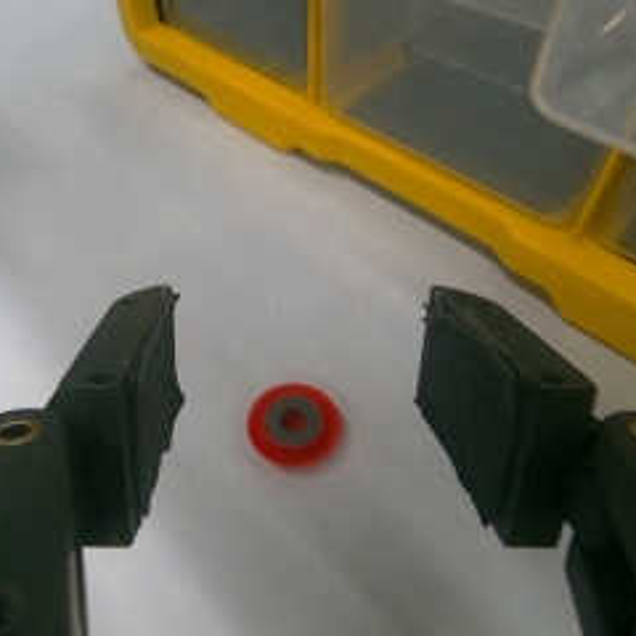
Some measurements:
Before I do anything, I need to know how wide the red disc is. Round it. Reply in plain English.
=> Just about 0.03 m.
